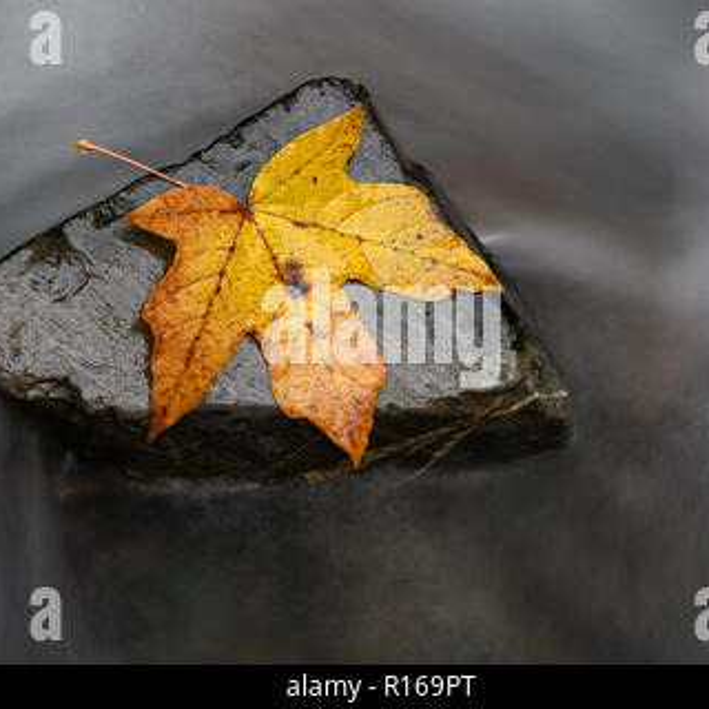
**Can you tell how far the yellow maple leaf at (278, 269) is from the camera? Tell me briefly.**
It's 61.8 cm away.

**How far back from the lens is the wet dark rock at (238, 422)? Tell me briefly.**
Around 65.4 cm.

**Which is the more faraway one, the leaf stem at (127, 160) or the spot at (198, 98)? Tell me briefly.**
My answer is the spot at (198, 98).

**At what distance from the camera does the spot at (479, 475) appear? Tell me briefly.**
Roughly 71.1 cm from the viewpoint.

